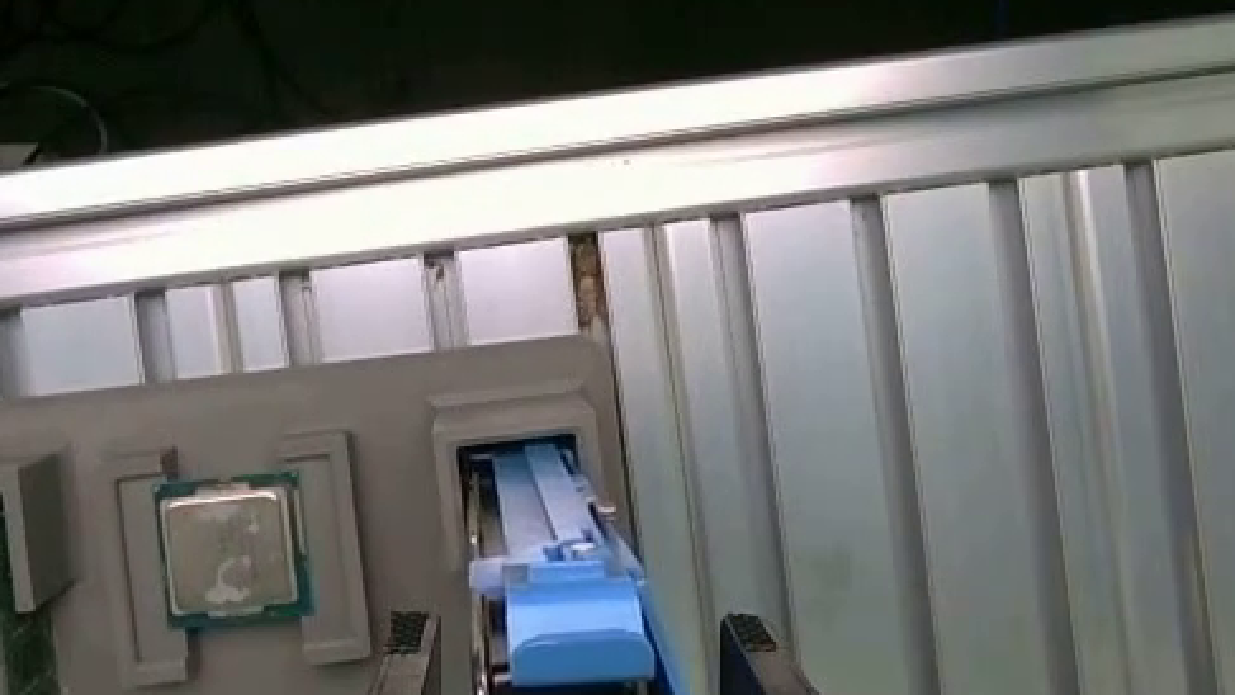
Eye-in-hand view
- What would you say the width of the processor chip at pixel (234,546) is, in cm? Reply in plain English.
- The processor chip at pixel (234,546) has a width of 3.5 cm.
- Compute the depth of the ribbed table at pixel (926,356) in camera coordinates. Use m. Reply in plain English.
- The distance from the camera to the ribbed table at pixel (926,356) is 0.281 m.
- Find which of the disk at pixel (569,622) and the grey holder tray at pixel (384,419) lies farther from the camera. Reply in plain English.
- Between the disk at pixel (569,622) and the grey holder tray at pixel (384,419), the one lying at greater depth is the grey holder tray.
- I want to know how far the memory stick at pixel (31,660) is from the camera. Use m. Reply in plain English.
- The camera is separated from the memory stick at pixel (31,660) by 0.250 m.
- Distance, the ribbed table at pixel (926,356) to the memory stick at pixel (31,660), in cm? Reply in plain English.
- A straight line from the ribbed table at pixel (926,356) to the memory stick at pixel (31,660) would be 25.0 cm long.
